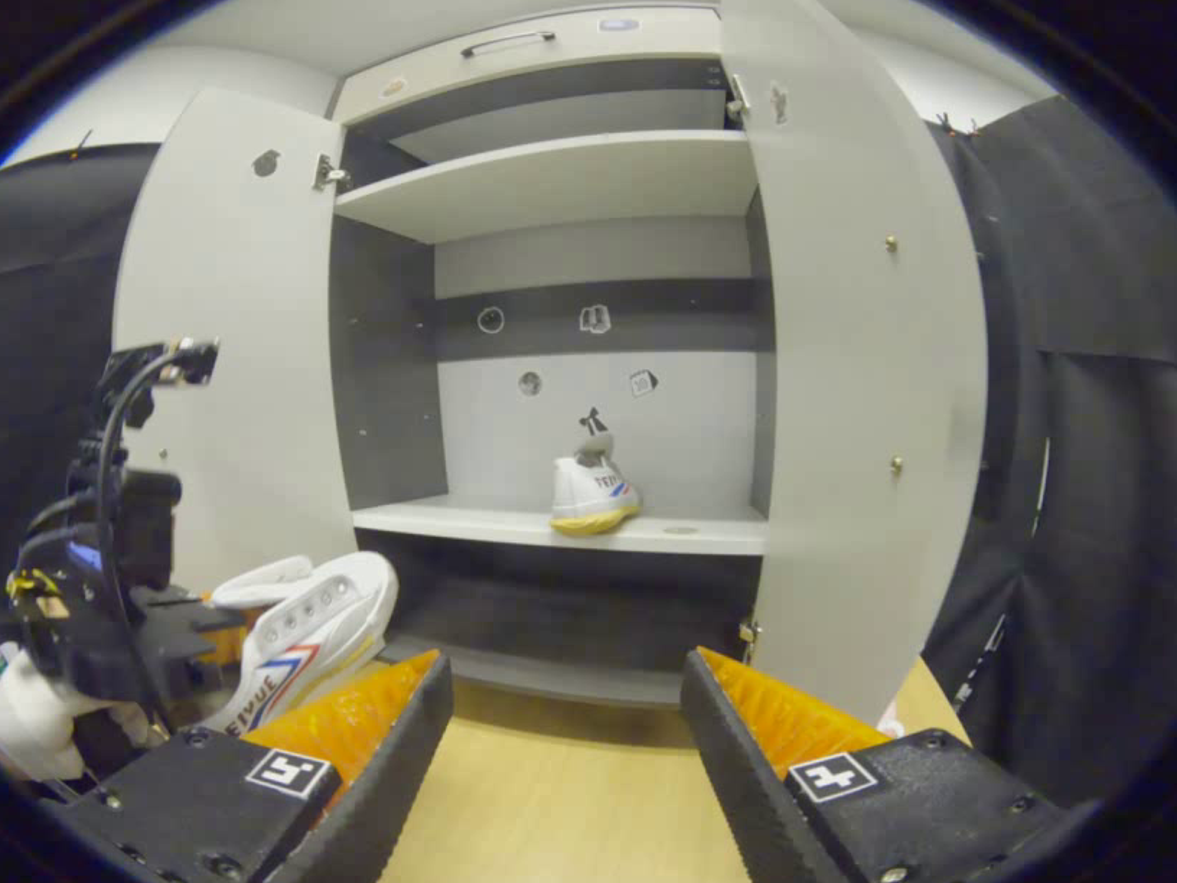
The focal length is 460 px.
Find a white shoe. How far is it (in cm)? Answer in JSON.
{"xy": [597, 498], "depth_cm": 40.5}
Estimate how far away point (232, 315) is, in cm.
30.0
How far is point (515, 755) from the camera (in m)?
0.46
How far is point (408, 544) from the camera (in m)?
0.62
